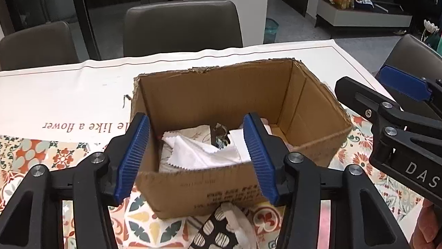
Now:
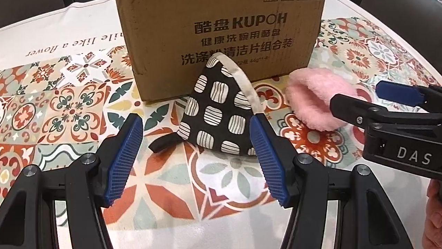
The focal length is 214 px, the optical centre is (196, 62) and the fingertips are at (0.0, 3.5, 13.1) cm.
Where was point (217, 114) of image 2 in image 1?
out of view
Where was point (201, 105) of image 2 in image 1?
[207, 241]
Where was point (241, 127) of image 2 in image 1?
out of view
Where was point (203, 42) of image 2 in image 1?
[214, 199]
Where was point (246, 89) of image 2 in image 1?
[243, 243]
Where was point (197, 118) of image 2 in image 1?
[203, 248]
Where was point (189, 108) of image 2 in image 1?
[197, 240]
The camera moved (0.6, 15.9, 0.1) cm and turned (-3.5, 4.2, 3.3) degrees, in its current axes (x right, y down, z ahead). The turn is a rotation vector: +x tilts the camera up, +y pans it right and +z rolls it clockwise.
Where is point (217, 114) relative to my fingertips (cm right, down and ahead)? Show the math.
Same point in image 1: out of view, so can't triangulate
Depth ≈ 19.1 cm
Right of the camera = (x - centre x) × depth / focal length = (217 - 196) × 19.1 / 214 = 1.9 cm
Down from the camera = (y - centre y) × depth / focal length = (114 - 62) × 19.1 / 214 = 4.6 cm
From the fingertips = (right, down, depth) - fingertips = (1.9, 4.6, 19.1) - (0.0, 3.5, 13.1) = (1.9, 1.1, 6.0) cm
Between the fingers? no
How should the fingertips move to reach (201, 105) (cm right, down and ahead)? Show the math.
Same point in image 1: (207, 241)
Lens distortion: too large to triangulate
Depth ≈ 19.9 cm
Right of the camera = (x - centre x) × depth / focal length = (201 - 196) × 19.9 / 214 = 0.5 cm
Down from the camera = (y - centre y) × depth / focal length = (105 - 62) × 19.9 / 214 = 4.0 cm
From the fingertips = (right, down, depth) - fingertips = (0.5, 4.0, 19.9) - (0.0, 3.5, 13.1) = (0.5, 0.5, 6.8) cm
Between the fingers? no
